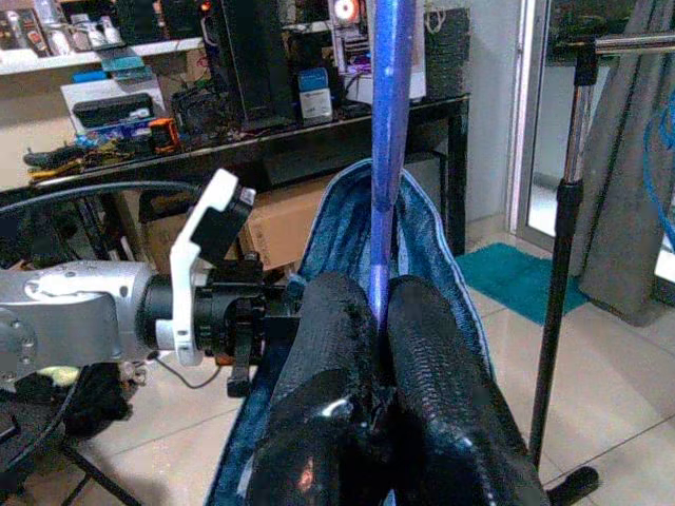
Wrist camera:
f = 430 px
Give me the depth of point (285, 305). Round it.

about 24cm

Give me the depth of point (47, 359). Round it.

about 24cm

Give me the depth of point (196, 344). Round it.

about 25cm

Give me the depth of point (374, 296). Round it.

about 8cm

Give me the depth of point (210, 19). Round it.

about 124cm

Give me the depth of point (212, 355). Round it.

about 26cm

